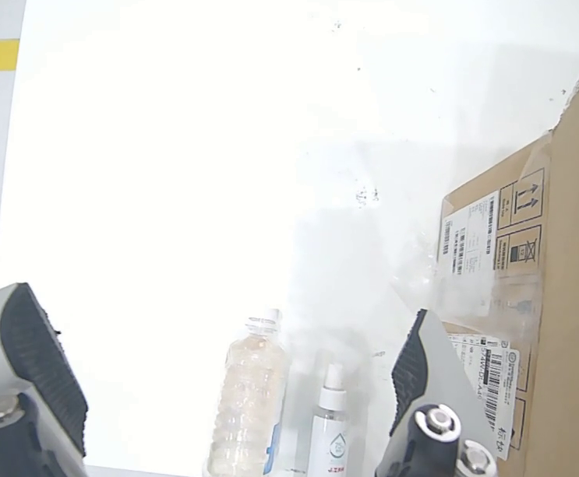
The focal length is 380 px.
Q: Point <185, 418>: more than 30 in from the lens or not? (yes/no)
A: No.
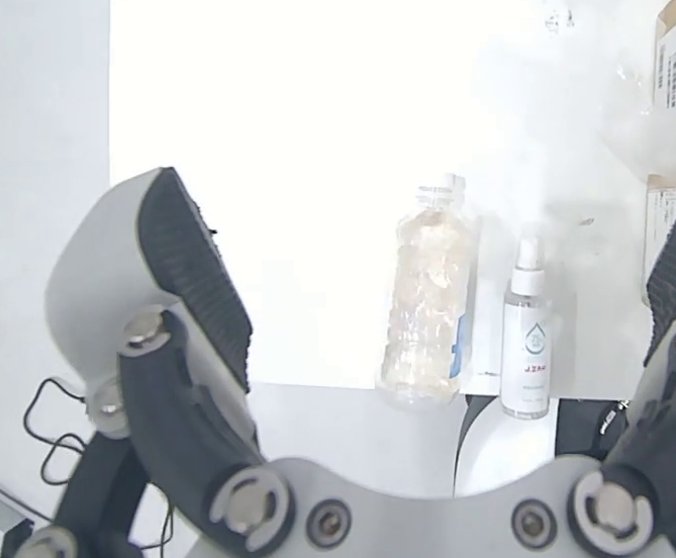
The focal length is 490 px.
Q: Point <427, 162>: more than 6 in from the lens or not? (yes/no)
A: Yes.
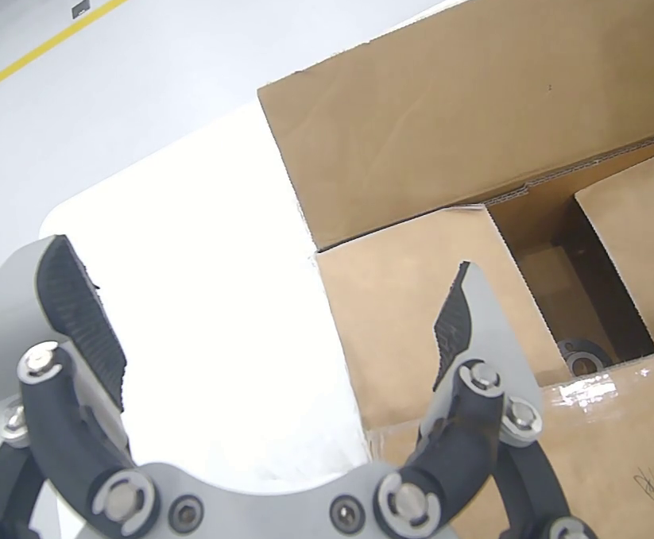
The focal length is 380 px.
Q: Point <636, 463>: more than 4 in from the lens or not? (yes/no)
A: Yes.
